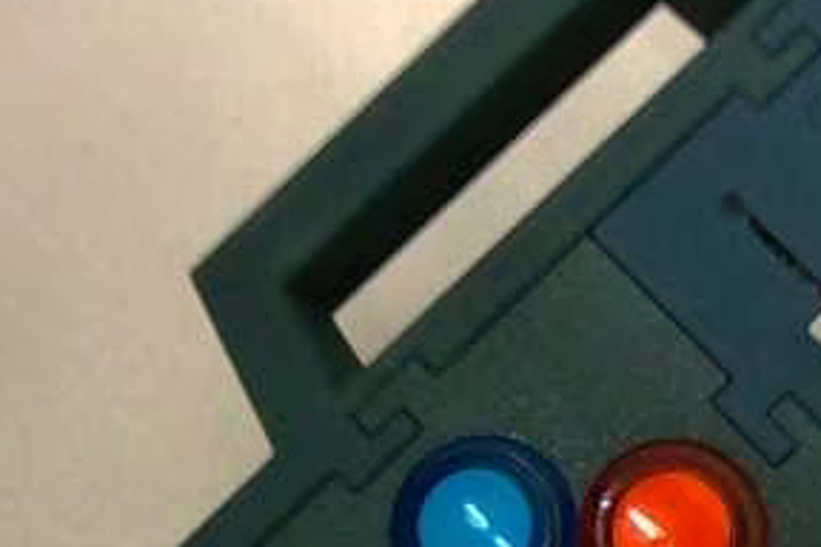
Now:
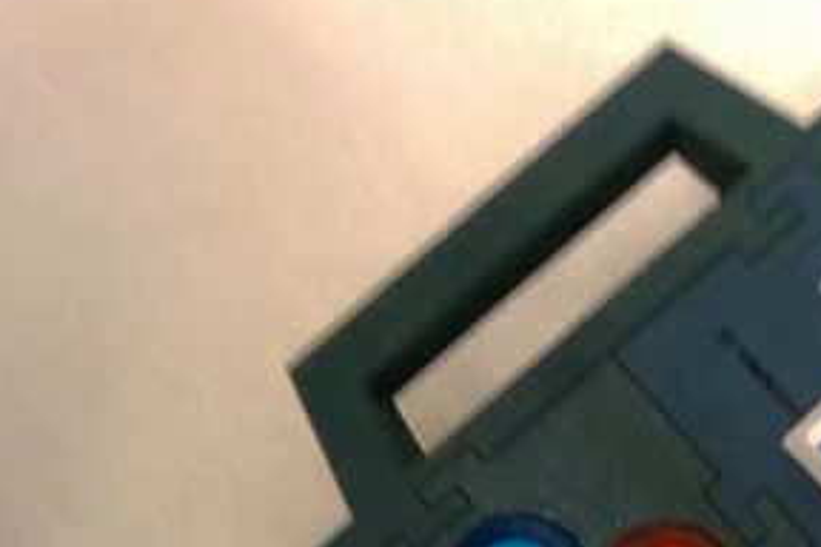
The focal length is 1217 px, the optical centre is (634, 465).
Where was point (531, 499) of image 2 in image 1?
[495, 419]
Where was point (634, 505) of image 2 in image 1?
[623, 420]
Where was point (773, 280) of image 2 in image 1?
[789, 128]
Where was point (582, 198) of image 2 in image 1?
[545, 42]
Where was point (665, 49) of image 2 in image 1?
out of view
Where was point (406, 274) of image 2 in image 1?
[328, 147]
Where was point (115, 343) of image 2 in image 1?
[25, 284]
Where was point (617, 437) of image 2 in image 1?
[599, 335]
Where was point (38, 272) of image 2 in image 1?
out of view
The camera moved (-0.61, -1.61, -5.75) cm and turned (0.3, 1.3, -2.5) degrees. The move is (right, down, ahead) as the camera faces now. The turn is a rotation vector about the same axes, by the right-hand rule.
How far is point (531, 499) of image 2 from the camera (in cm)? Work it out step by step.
Same point in image 1: (495, 419)
Lens distortion: small
Corrected for the turn = (495, 419) rotated by (-0.3, -1.3, 2.5) degrees = (469, 419)
Disparity in y = 419 - 499 = -80 px
Pixels from centre = 419 - 465 = -46 px
Depth = (focal length * move down - pixels from centre * move ahead) / disparity = (1217 * (-1.61) - (-46) * (-5.75)) / (-80) = (-1959.37 - 264.5) / (-80) = -2223.87 / (-80) = 27.8 cm
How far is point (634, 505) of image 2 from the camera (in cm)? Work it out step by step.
Same point in image 1: (623, 420)
Lens distortion: small
Corrected for the turn = (623, 420) rotated by (-0.3, -1.3, 2.5) degrees = (597, 425)
Disparity in y = 425 - 505 = -80 px
Pixels from centre = 425 - 465 = -40 px
Depth = (focal length * move down - pixels from centre * move ahead) / disparity = (1217 * (-1.61) - (-40) * (-5.75)) / (-80) = (-1959.37 - 230) / (-80) = -2189.37 / (-80) = 27.4 cm
